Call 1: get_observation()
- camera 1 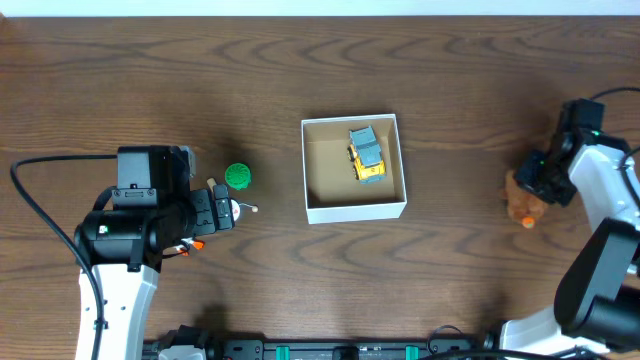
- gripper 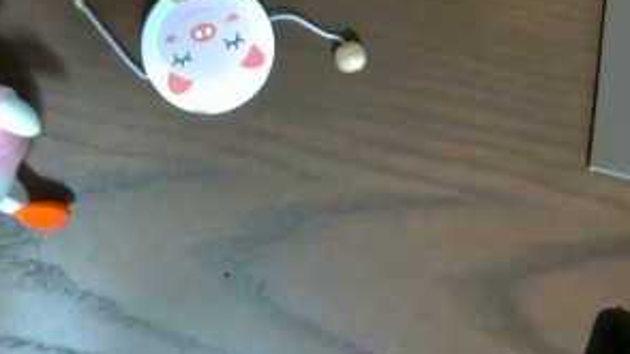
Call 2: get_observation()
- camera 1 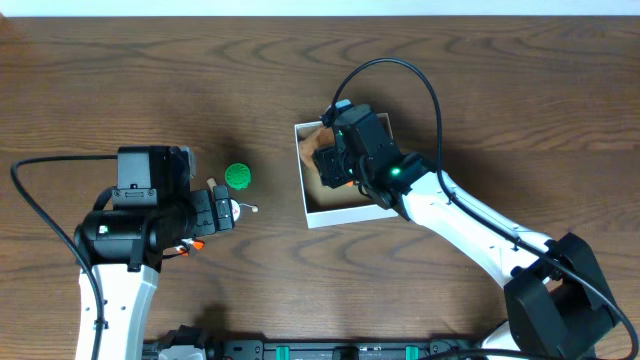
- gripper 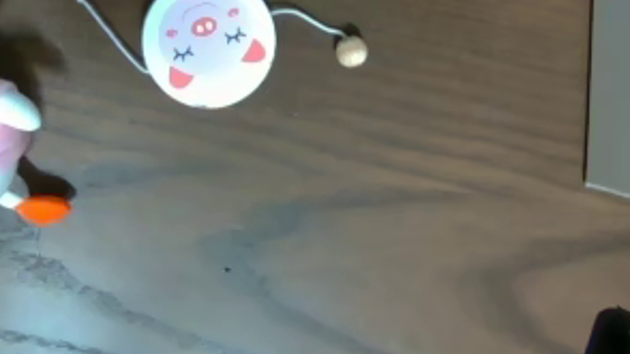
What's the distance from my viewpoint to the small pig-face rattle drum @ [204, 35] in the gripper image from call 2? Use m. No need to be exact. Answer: 0.25 meters.
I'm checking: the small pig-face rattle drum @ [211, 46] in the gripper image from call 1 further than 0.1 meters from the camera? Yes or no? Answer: Yes.
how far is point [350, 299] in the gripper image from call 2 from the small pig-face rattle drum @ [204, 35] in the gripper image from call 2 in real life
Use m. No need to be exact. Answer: 0.12 meters.
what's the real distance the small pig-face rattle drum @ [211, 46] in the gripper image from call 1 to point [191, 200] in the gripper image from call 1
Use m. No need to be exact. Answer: 0.06 meters.
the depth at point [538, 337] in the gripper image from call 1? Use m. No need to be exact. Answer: 0.32 meters.
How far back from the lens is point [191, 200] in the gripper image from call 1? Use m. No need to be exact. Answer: 0.27 meters.
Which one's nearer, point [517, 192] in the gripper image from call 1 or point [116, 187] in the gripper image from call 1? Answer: Point [116, 187] in the gripper image from call 1.
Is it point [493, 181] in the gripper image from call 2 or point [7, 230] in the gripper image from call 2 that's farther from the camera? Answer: Point [493, 181] in the gripper image from call 2.
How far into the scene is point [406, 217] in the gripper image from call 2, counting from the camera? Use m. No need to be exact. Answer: 0.29 meters.
